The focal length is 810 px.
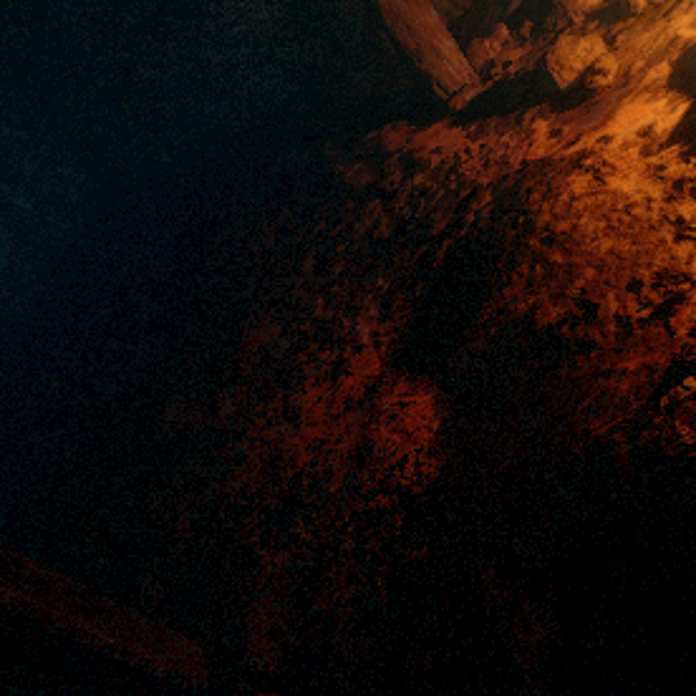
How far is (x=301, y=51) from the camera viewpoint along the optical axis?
722 centimetres

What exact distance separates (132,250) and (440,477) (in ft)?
16.0

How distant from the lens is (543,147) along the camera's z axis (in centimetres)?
451

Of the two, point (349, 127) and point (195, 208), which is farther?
point (195, 208)

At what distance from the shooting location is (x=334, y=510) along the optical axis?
3612 mm

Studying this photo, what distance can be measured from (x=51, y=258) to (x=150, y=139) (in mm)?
1695

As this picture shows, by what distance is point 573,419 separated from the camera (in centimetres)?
288

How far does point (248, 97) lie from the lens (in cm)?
752

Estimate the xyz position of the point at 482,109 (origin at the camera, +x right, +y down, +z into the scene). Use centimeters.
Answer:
(90, -152, 519)

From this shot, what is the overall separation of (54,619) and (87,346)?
3788mm

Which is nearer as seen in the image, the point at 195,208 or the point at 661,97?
the point at 661,97

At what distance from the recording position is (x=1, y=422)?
679 cm

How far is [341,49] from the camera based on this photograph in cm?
699

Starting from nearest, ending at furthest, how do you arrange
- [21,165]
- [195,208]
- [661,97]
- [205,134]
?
[661,97] < [195,208] < [205,134] < [21,165]

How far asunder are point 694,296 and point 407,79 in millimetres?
3899

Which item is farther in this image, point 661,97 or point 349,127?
point 349,127

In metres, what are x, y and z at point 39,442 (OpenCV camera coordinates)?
(-2.07, 0.68, 6.21)

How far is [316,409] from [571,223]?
1626mm

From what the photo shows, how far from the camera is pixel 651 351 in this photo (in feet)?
9.23

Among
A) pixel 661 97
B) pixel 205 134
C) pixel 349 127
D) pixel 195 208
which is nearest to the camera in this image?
pixel 661 97

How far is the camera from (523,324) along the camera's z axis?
337 centimetres

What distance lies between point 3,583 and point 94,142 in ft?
19.1

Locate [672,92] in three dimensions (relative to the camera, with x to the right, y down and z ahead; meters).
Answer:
(1.55, -1.22, 3.68)
